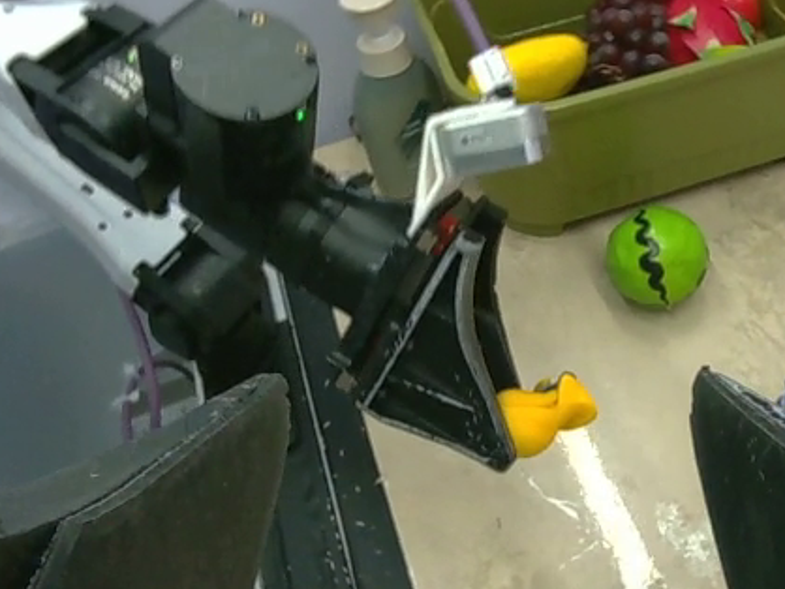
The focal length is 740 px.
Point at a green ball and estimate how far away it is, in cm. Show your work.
Pixel: (656, 256)
Opposite edges: (613, 282), (701, 232)
Apparent size = √((701 - 613)² + (282 - 232)²) = 101 px
Real size ≈ 7.9 cm
Distance from the camera = focal length × real size / apparent size = 740 × 7.9 / 101 = 57.9 cm
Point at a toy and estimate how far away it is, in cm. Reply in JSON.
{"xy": [545, 411], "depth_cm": 37.1}
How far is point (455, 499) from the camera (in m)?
0.544
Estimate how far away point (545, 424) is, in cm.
36.9
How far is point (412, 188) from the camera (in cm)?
72.8
